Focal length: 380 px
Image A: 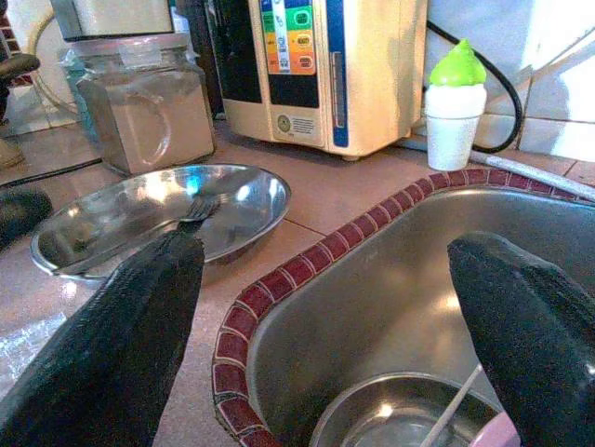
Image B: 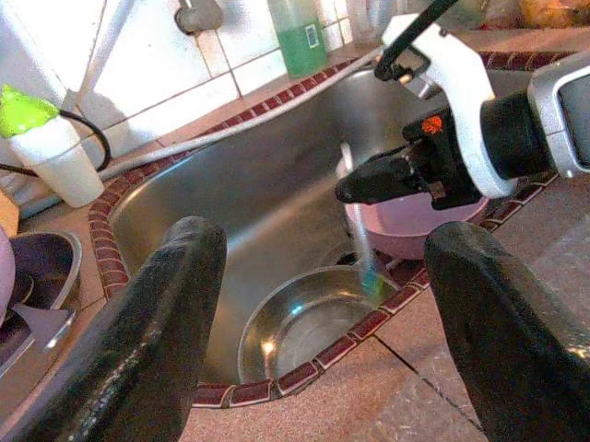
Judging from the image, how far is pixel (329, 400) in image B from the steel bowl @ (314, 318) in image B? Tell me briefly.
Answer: About 204 mm.
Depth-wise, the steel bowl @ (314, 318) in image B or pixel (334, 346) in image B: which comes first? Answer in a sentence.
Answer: Pixel (334, 346) in image B is closer to the camera.
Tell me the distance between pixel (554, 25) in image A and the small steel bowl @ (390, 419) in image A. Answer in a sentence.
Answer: It comes to 381 mm.
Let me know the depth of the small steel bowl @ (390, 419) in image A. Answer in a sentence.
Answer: It's 282 mm away.
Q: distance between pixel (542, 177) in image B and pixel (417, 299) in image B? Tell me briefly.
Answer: Estimated: 111 mm.
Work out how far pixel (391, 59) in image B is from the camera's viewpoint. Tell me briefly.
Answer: Around 190 mm.
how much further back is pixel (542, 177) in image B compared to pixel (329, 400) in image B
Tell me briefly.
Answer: Approximately 63 mm.
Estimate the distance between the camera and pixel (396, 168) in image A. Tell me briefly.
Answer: Roughly 382 mm.
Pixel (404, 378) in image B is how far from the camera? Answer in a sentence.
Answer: It's about 146 mm away.
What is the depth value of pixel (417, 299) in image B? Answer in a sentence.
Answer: That's 173 mm.
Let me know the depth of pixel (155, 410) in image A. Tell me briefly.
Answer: Maybe 70 mm.
